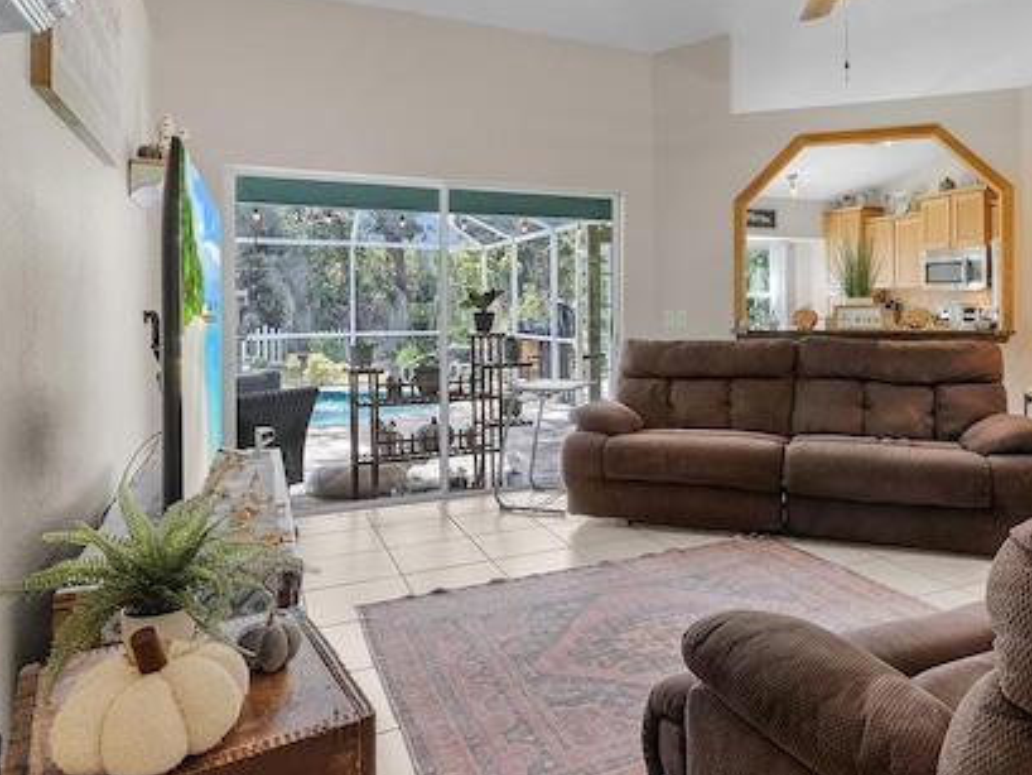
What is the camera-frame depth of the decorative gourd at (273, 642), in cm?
129.8
